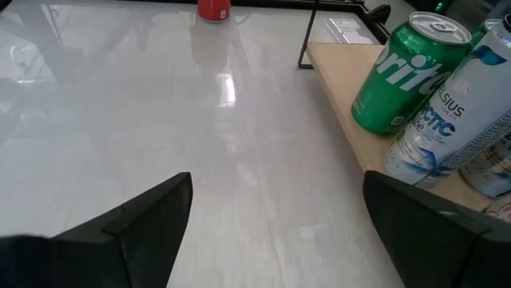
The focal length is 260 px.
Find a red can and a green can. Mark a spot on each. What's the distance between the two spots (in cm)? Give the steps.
Red can: pixel (215, 14), depth ≈ 50.8 cm
Green can: pixel (421, 56), depth ≈ 22.9 cm
Offset in the image plane ≈ 28.5 cm
Depth offset = 50.8 - 22.9 = 27.9 cm
Distance = √(offset in the image plane² + depth offset²) = √(28.5² + 27.9²) = 39.9 cm
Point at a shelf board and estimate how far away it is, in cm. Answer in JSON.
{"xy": [341, 61], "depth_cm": 40.4}
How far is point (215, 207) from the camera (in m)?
0.278
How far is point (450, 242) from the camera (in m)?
0.066
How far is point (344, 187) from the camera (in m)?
0.314
